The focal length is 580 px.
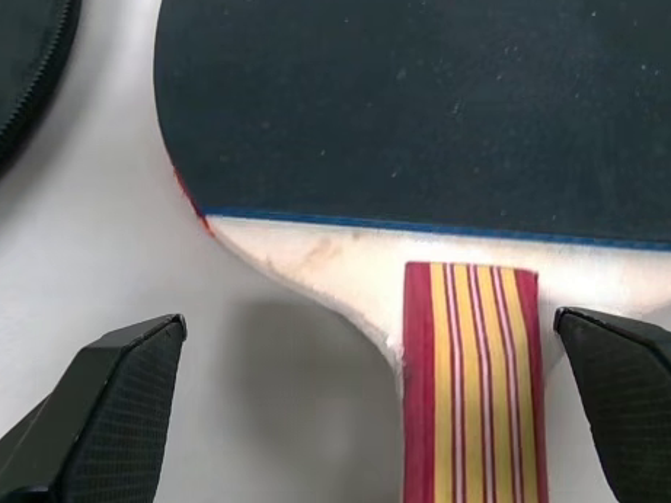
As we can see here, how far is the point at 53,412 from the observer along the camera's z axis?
66 mm

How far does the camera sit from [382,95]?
5.20 inches

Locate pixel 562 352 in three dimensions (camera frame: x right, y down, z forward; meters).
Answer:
(0.042, 0.019, 0.107)

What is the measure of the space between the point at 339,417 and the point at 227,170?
0.190 feet

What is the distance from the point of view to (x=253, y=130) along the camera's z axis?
0.422 feet

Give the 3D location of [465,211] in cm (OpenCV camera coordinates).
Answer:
(2.7, -0.8, 12.3)

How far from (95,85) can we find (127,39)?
0.02 metres

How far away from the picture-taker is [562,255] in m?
0.12

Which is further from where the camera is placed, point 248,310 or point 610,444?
point 248,310

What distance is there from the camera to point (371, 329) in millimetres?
111

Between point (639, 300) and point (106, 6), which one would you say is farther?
point (106, 6)

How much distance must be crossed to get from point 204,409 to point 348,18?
96 mm

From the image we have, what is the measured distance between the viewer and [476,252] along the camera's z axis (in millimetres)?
120

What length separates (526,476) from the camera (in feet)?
0.30

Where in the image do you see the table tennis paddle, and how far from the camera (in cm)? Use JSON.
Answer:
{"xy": [462, 95], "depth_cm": 13.3}

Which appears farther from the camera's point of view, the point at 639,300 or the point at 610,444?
the point at 639,300

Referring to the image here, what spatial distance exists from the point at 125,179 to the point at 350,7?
68mm

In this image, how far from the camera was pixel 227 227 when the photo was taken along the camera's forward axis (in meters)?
0.12
